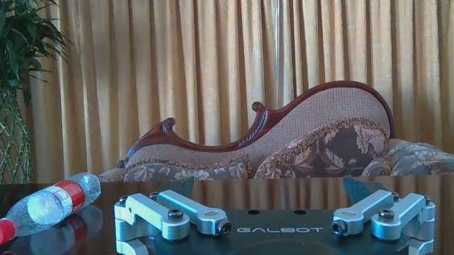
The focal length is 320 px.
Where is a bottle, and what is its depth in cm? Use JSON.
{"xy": [45, 207], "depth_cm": 49.5}
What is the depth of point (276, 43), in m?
2.435
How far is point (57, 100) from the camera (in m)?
2.561
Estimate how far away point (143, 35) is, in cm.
250.8
